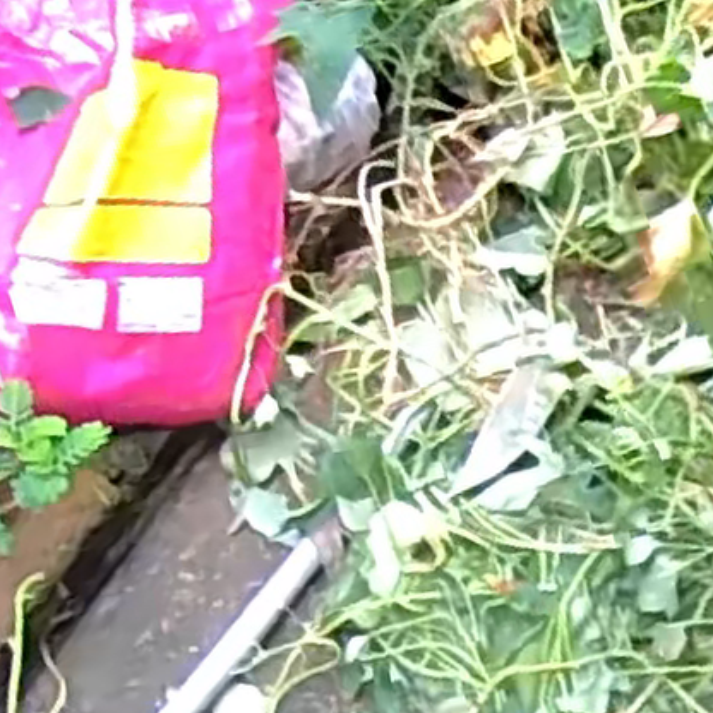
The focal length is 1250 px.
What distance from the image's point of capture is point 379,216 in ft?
3.268

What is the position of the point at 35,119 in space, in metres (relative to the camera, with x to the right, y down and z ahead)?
(-0.236, -0.174, 0.916)

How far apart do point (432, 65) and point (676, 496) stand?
410 mm

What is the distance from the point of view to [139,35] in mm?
862

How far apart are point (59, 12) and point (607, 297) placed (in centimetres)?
51.2

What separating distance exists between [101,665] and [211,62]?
0.464 m

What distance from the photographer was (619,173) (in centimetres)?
106.6

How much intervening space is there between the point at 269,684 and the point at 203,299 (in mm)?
295

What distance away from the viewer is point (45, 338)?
87.6 cm

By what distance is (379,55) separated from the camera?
1026 mm

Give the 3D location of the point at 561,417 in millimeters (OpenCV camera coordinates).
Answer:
(166, 49, 1004)

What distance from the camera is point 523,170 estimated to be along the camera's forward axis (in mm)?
1056

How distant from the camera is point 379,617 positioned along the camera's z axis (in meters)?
0.939

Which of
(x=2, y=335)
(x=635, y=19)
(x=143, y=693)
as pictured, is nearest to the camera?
(x=2, y=335)

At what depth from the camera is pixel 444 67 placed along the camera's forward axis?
106.2cm

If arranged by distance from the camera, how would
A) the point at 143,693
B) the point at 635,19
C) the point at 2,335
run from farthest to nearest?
1. the point at 635,19
2. the point at 143,693
3. the point at 2,335

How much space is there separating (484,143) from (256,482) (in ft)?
1.154

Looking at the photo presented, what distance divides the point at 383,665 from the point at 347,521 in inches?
4.39

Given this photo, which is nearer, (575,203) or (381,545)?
(381,545)

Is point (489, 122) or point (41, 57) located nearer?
point (41, 57)

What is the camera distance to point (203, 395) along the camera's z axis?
948 millimetres

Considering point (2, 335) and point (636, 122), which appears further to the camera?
point (636, 122)

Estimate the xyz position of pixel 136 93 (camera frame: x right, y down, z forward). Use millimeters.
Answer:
(-152, -181, 859)
